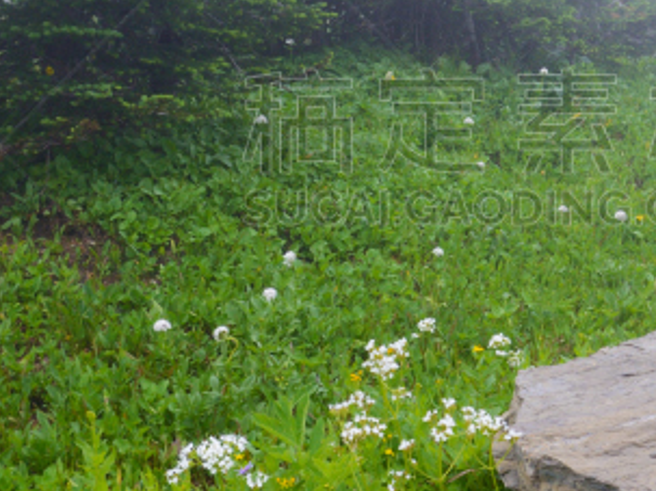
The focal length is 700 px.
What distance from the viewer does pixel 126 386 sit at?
560 centimetres

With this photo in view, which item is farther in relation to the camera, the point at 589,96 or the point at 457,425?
the point at 589,96

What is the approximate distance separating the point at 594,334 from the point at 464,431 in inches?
102

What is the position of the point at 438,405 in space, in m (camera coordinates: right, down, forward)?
(0.74, 1.01, 4.61)

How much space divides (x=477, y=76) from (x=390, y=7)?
7.55ft

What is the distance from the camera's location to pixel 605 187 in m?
8.94

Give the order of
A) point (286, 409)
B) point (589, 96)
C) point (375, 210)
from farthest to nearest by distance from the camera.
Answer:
point (589, 96), point (375, 210), point (286, 409)

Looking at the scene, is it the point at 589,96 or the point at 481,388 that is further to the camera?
the point at 589,96

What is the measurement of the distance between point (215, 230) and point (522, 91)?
21.5 ft

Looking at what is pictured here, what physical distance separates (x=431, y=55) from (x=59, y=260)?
8021 millimetres

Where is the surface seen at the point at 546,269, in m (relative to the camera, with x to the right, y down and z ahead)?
(2.28, 0.26, 7.09)

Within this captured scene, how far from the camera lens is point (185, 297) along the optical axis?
6.44 m

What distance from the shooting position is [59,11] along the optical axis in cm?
777

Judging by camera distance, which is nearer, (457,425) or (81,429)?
(457,425)

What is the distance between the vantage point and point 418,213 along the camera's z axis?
8140 mm

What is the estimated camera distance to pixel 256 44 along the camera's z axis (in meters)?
9.39

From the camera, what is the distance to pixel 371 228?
7.76 metres

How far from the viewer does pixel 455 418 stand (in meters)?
4.02

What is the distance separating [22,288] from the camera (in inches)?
263

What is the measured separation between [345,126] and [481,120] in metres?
2.36

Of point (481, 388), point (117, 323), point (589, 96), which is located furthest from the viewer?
point (589, 96)

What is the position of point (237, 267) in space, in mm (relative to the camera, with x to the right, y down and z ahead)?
(-759, 163, 7002)

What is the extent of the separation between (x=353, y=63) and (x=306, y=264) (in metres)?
5.78
